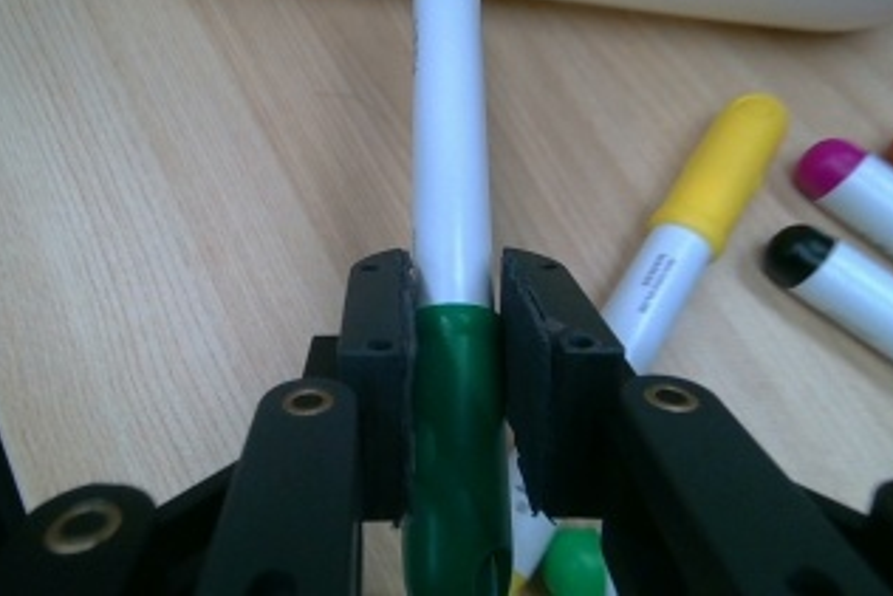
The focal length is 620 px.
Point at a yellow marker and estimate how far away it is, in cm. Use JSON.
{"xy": [699, 233], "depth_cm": 13.5}
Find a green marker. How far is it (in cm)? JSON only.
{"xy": [450, 173], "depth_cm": 11.7}
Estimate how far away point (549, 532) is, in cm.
9.6
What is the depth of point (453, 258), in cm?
10.6
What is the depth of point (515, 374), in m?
0.090
